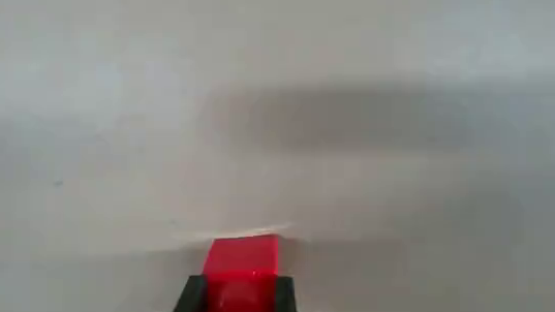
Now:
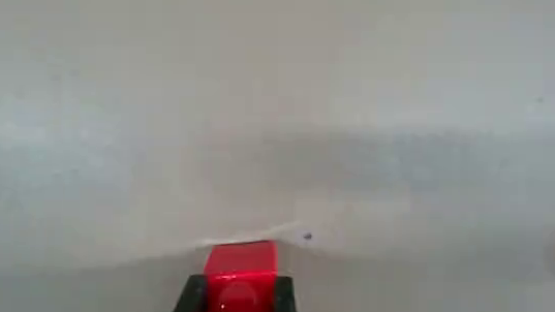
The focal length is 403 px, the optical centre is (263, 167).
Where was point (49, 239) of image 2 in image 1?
[418, 59]
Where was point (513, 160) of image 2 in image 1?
out of view
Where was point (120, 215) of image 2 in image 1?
[494, 31]
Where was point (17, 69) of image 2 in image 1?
out of view
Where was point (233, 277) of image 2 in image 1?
moved
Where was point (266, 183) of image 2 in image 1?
out of view
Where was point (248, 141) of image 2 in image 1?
out of view
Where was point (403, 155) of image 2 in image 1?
out of view
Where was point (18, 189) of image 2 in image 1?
[388, 5]
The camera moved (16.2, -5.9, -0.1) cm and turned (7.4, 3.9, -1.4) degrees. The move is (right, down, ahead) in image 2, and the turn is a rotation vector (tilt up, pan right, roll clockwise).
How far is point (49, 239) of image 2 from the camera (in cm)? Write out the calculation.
Same point in image 1: (418, 59)
Lens distortion: small
Without the rotation = (418, 59) rotated by (-7.4, -3.9, 1.4) degrees = (386, 118)
Disparity in x = 386 − 49 = 337 px
Pixels from centre = 386 − 263 = 123 px
Depth = (focal length × move right − pixels from centre × move ahead) / disparity = (403 × 16.2 − 123 × (-0.1)) / 337 = (6528.6 − (-12.3)) / 337 = 6540.9 / 337 = 19.4 cm
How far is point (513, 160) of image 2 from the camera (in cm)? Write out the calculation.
Same point in image 1: out of view, so can't triangulate
Estimated depth ≈ 20.5 cm
